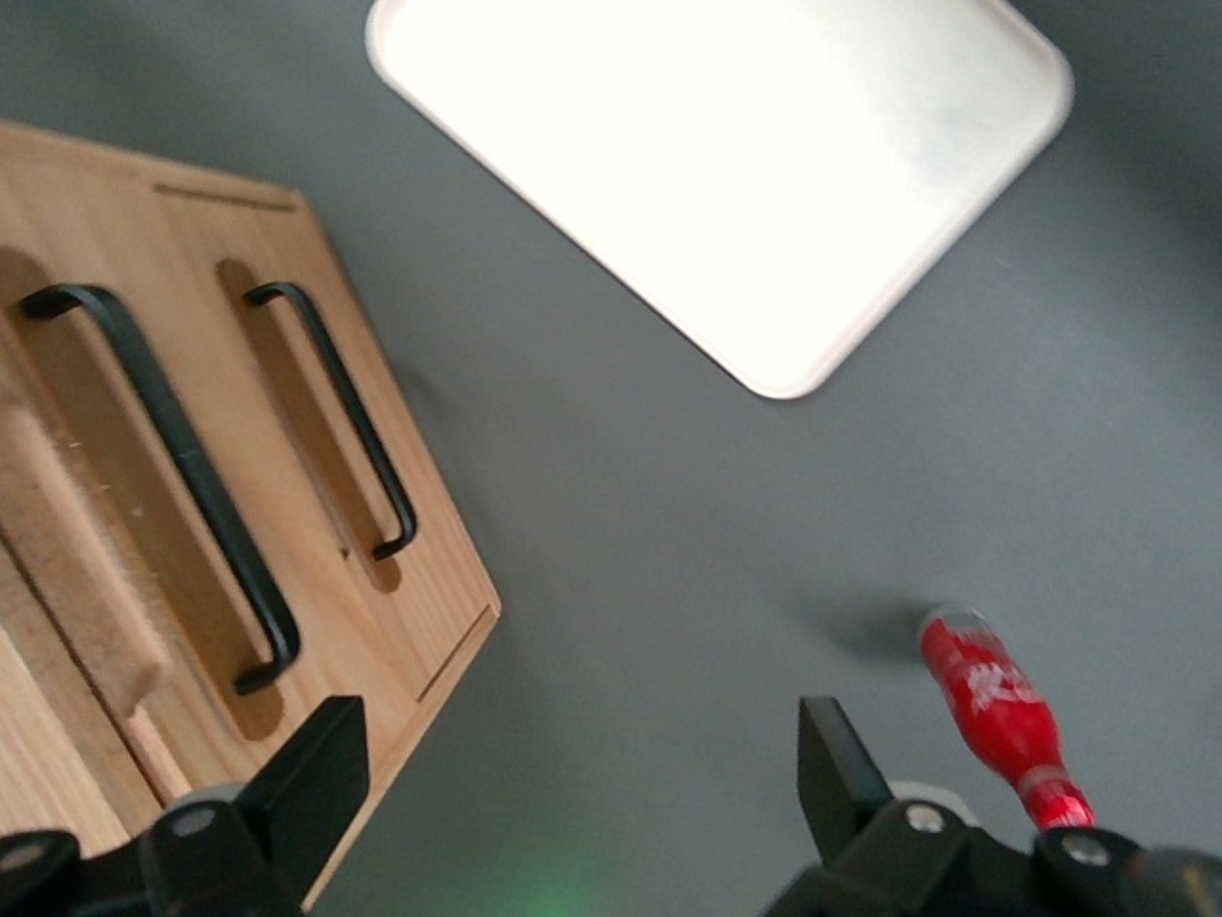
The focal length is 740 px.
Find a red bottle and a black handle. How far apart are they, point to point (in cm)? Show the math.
Red bottle: pixel (1003, 717), depth ≈ 41.9 cm
Black handle: pixel (62, 297), depth ≈ 26.8 cm
Offset in the image plane ≈ 47.4 cm
Depth offset = 41.9 - 26.8 = 15.1 cm
Straight-line distance = sqrt(offset in the image plane^2 + depth offset^2) = sqrt(47.4^2 + 15.1^2) = 49.7 cm
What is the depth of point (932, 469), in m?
0.514
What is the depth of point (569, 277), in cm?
51.5
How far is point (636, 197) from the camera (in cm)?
49.4
